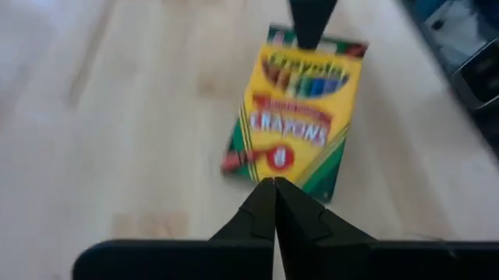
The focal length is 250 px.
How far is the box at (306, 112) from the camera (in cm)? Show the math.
Real size ~ 6.7 cm
Endpoints: (244, 94), (348, 125)
Apparent size = sqrt((348 - 244)**2 + (125 - 94)**2) = 109 px
Distance from the camera = focal length * real size / apparent size = 250 * 6.7 / 109 = 15.4 cm
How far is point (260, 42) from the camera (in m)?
0.23
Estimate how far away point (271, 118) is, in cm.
15.6
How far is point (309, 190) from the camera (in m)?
0.15
